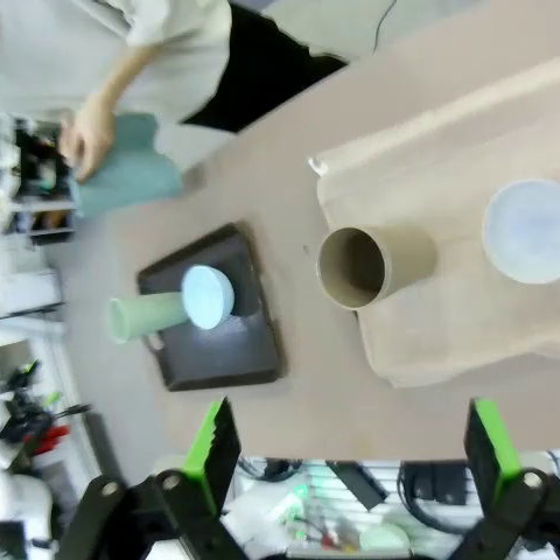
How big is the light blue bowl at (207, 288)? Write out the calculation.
Real size ~ 11.4 cm
Edges: (207, 266), (207, 329)
Size in the image = 329 - 266 = 63 px
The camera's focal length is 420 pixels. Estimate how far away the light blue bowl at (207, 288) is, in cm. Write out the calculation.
Distance from the camera = focal length * real size / size in the image = 420 * 11.4 / 63 = 76.0 cm
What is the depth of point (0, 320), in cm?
309.4
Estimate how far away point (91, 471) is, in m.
3.472
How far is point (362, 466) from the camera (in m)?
0.851
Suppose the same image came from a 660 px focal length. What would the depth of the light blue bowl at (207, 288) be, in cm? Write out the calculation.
Distance from the camera = focal length * real size / size in the image = 660 * 11.4 / 63 = 119.4 cm
